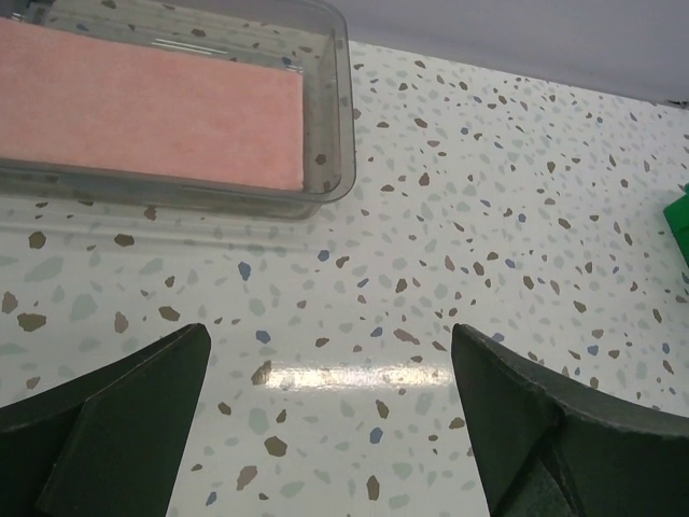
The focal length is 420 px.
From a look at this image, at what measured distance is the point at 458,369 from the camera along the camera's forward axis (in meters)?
0.139

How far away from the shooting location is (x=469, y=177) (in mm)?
588

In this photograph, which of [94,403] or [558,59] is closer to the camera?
[94,403]

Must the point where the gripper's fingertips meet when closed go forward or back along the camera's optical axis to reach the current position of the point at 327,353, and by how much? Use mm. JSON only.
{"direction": "forward", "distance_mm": 280}

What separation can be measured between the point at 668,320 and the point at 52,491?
27.68 inches

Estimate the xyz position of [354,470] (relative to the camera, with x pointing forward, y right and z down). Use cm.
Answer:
(38.8, 0.3, 19.3)

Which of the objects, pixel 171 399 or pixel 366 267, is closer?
pixel 171 399

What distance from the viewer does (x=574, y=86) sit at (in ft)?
2.487

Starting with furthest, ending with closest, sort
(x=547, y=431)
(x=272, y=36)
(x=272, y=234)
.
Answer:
(x=272, y=36), (x=272, y=234), (x=547, y=431)

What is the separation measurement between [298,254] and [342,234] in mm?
60

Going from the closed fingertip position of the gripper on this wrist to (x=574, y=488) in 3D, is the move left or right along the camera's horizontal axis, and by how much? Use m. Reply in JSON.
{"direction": "right", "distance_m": 0.045}

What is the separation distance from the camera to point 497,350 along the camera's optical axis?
0.368 ft

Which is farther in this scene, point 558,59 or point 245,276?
point 558,59

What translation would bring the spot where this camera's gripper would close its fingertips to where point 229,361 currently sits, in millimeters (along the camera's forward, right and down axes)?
(251, -108, 70)

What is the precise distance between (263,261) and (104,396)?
37.2 centimetres

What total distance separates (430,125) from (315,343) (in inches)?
14.49

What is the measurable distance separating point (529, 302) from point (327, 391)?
0.281 m

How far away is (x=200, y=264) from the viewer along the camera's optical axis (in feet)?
1.418

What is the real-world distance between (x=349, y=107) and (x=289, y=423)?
334mm

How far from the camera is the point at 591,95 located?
760 millimetres

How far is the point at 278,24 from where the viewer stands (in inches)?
23.49

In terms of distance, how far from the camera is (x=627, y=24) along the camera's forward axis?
0.690 meters

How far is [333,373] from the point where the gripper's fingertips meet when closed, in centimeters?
28.6

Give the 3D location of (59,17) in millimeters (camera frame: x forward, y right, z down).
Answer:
(519, -364, -305)

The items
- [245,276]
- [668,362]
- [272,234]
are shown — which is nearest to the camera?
[245,276]

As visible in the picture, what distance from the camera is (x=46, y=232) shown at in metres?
0.404

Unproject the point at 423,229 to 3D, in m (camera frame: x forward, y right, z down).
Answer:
(0.527, 0.091, -0.040)
